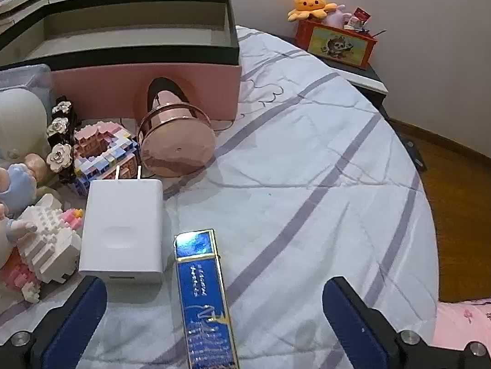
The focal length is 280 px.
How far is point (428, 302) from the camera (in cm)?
12.4
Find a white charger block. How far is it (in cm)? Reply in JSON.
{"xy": [122, 218], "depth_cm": 12.9}
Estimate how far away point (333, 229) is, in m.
0.152
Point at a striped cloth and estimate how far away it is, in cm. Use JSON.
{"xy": [310, 191], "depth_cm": 16.9}
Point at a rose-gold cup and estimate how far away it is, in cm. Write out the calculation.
Position in the image: (176, 137)
Edges: (141, 121), (215, 139)
Apparent size = √((215 - 141)² + (139 - 121)²) = 76 px
True size ≈ 4.5 cm
Distance from the camera = focal length × true size / apparent size = 280 × 4.5 / 76 = 16.6 cm
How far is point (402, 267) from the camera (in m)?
0.138
